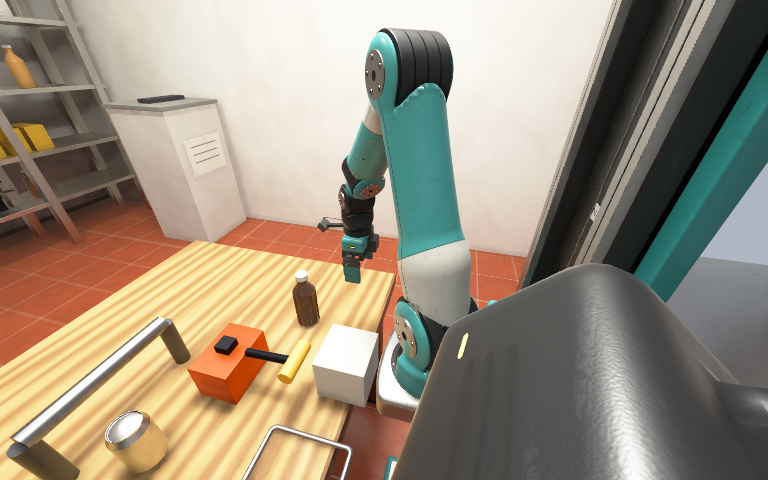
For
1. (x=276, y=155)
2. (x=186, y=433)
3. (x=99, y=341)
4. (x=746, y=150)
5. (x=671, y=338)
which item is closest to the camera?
(x=671, y=338)

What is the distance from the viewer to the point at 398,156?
0.36 metres

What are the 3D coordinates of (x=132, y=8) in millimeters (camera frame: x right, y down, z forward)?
(-1941, -1787, 2235)

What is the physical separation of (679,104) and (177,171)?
2.76 meters

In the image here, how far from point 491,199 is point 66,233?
3.63 metres

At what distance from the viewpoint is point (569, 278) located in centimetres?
9.0

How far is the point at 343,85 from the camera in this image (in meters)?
2.14

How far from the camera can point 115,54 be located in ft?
8.09

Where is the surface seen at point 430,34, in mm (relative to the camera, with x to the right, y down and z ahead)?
(54, -239, 337)

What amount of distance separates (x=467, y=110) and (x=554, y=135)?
2.005 feet

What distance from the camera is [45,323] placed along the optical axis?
1.81m

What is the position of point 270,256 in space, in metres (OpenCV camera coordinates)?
(-0.463, 0.067, 1.180)

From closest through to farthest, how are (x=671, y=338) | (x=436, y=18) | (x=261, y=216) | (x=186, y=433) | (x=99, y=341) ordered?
(x=671, y=338) → (x=186, y=433) → (x=99, y=341) → (x=436, y=18) → (x=261, y=216)

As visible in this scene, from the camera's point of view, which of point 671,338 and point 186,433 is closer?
point 671,338

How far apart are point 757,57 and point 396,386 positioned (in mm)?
493

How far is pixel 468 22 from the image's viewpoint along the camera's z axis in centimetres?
177.8

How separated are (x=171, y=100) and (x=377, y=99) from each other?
267.3cm

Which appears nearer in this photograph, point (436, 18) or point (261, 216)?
point (436, 18)

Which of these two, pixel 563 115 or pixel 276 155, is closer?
pixel 563 115

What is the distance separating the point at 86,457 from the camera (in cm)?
58.3

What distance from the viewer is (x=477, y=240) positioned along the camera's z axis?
2.52 meters

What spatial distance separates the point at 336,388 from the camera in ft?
2.17

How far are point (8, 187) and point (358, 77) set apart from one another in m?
3.05
